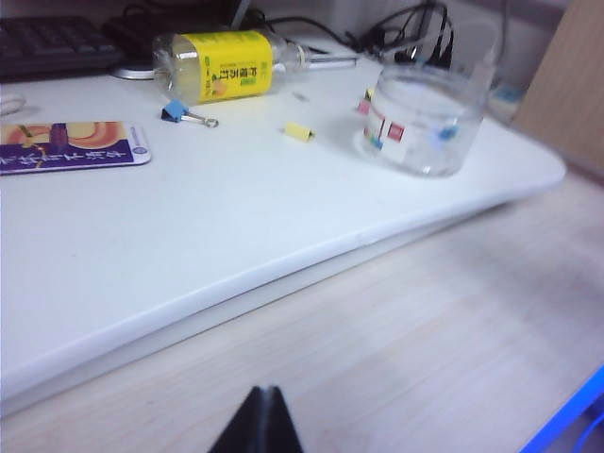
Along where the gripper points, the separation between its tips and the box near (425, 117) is 0.29 m.
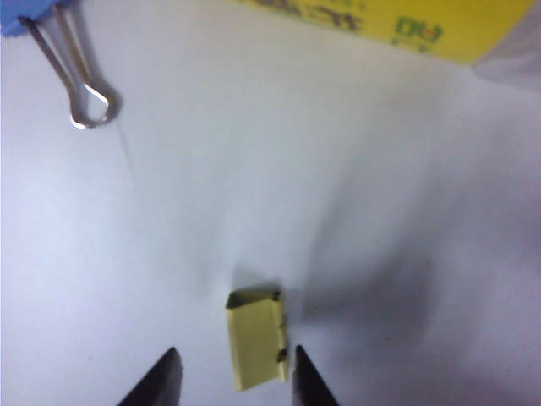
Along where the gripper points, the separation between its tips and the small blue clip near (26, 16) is 0.06 m.
